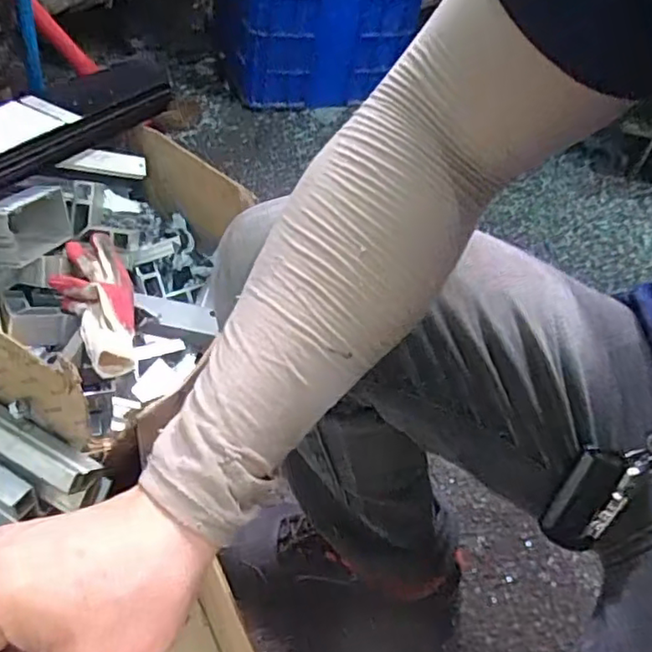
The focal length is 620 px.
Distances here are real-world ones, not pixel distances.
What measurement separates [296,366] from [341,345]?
0.99 inches

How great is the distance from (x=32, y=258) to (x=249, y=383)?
0.66m

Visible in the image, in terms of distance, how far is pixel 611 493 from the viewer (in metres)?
0.43

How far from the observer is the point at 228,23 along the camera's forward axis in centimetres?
165.5

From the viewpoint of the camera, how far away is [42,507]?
2.208 ft

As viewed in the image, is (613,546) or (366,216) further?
(613,546)

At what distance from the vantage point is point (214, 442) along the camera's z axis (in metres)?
0.27

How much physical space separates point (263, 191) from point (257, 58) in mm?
396

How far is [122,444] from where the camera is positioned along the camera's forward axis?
2.062 ft

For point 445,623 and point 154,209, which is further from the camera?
point 154,209

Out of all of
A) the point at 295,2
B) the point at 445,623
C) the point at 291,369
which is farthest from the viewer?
the point at 295,2

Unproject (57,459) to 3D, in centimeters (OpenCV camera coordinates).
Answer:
(-28.4, 13.9, 62.4)

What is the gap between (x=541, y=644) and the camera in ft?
2.42

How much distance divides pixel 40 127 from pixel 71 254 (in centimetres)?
19.5

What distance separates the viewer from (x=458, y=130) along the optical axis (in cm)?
29.8

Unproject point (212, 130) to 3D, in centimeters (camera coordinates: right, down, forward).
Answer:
(-27.9, -46.9, 145.1)

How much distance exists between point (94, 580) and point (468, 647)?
594 mm

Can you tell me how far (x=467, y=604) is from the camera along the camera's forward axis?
756 mm

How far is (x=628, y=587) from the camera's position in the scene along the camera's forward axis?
0.42 metres

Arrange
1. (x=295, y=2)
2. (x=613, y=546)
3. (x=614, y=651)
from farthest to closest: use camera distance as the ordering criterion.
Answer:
(x=295, y=2)
(x=613, y=546)
(x=614, y=651)

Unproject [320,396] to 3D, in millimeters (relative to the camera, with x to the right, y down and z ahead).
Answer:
(-5, 33, 303)

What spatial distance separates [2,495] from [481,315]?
1.691 ft

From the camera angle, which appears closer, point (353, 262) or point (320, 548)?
point (353, 262)
